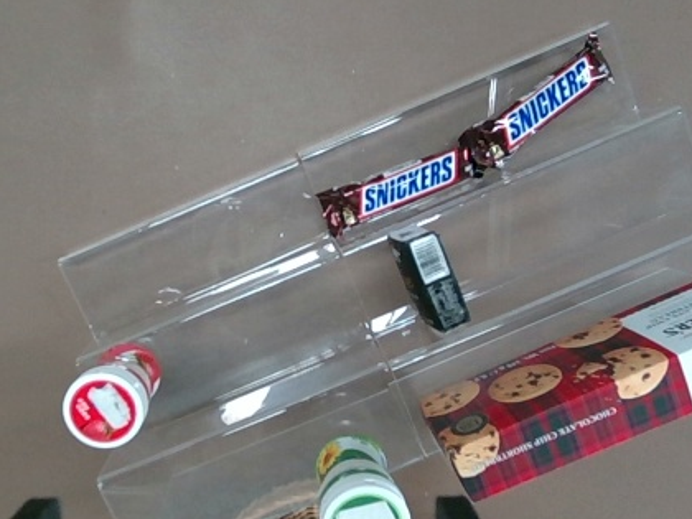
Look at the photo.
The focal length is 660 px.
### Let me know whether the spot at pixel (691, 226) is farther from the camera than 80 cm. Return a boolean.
False

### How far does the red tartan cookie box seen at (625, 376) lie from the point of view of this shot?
The camera is 39.1 cm from the red tartan cookie box seen at (625, 376).

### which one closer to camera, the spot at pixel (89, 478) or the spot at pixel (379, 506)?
The spot at pixel (379, 506), it seems.

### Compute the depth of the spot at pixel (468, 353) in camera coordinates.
Its depth is about 57.0 cm.

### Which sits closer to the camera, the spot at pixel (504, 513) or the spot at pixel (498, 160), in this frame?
The nearer one is the spot at pixel (498, 160).

